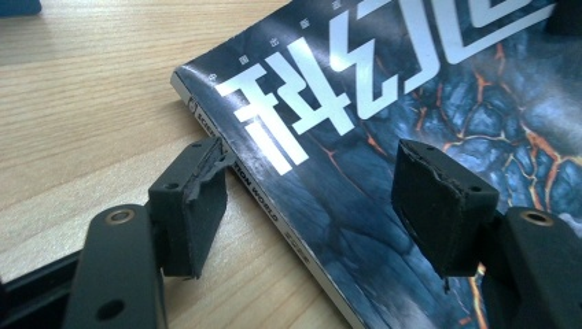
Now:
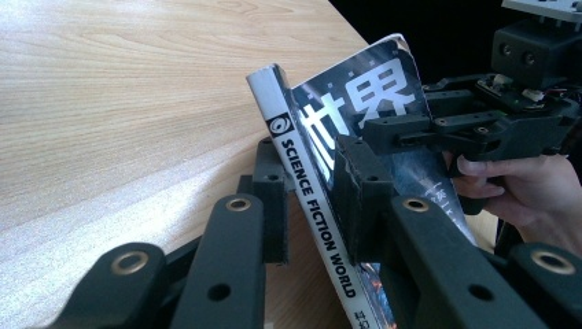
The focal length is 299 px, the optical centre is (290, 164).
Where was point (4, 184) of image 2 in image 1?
[78, 124]
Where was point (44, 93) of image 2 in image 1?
[117, 23]
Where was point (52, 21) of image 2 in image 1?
out of view
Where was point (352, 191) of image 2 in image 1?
on the gripper
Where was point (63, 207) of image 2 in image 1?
[140, 153]
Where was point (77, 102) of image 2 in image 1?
[151, 32]
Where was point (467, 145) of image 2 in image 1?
out of view
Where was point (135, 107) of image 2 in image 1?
[215, 37]
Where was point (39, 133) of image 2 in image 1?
[112, 67]
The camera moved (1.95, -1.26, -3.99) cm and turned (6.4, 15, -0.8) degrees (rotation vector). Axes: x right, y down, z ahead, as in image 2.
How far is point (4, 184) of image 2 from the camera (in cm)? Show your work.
Match in image 1: (78, 124)
Lens distortion: small
With the camera's turn undone = (78, 124) rotated by (-6.4, -15, 0.8) degrees = (-66, 147)
Shift in x = -66 − 4 = -70 px
Pixels from centre = -66 − 290 = -356 px
Depth = (focal length × move right − pixels from centre × move ahead) / shift = (299 × 1.95 − (-356) × (-3.99)) / (-70) = (583.05 − 1420.44) / (-70) = -837.39 / (-70) = 12.0 cm
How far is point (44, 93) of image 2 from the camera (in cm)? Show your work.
Match in image 1: (117, 23)
Lens distortion: small
With the camera's turn undone = (117, 23) rotated by (-6.4, -15, 0.8) degrees = (7, 34)
Shift in y = 34 − 93 = -59 px
Pixels from centre = 34 − 164 = -130 px
Depth = (focal length × move down − pixels from centre × move ahead) / shift = (299 × (-1.26) − (-130) × (-3.99)) / (-59) = (-376.74 − 518.7) / (-59) = -895.44 / (-59) = 15.2 cm
